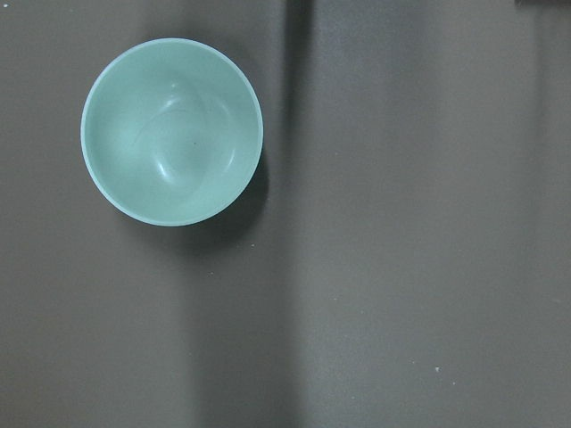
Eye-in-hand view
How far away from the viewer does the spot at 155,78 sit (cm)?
32.3 cm

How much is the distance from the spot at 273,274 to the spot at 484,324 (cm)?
17.6 cm

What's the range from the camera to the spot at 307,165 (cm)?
34.3 cm

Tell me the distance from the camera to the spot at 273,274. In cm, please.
34.8 cm

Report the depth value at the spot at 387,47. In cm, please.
33.5 cm

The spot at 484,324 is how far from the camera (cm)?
33.4 cm

